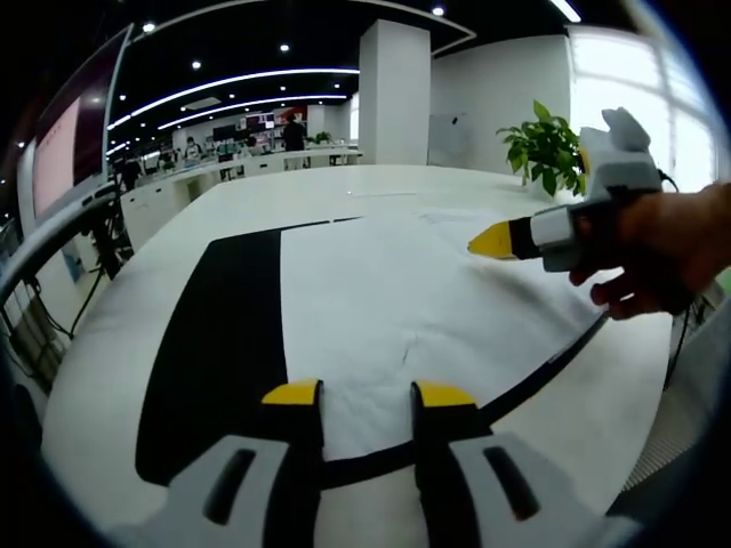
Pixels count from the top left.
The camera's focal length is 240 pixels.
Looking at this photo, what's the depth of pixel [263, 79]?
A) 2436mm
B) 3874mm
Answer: B)
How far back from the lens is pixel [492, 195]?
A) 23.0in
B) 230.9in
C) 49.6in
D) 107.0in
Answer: A)
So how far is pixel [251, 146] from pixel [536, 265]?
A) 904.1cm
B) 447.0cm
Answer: B)
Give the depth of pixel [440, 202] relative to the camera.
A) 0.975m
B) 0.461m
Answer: B)
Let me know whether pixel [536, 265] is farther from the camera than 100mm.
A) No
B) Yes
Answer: B)
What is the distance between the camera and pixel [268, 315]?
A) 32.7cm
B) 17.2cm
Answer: B)
